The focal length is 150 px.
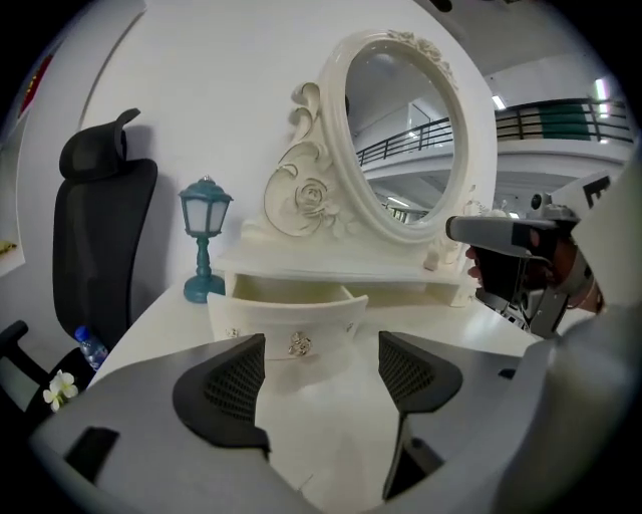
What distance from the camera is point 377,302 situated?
0.324 m

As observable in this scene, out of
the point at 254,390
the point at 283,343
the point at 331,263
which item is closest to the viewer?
the point at 254,390

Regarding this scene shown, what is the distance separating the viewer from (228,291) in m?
0.159

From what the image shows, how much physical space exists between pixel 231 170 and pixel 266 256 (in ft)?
0.831

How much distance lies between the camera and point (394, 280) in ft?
0.782

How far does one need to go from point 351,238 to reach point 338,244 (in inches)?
1.31

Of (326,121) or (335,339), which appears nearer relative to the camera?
(335,339)

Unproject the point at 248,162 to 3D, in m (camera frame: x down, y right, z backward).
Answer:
(-0.216, -0.164, -0.292)

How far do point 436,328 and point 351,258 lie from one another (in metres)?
0.241

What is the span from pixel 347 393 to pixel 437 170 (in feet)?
13.497

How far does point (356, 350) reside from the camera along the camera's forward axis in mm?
187

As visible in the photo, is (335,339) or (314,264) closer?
(335,339)

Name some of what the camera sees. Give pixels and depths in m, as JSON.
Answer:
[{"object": "flower knob", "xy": [299, 343], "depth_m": 0.149}, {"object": "drawer", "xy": [291, 313], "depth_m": 0.132}]

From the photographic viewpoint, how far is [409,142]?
3.476 metres

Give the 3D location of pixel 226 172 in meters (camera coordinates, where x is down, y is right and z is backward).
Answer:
(-0.196, -0.217, -0.290)

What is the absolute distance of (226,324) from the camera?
0.125 meters

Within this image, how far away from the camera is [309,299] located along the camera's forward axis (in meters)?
0.212

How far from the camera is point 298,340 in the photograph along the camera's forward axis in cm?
14.7
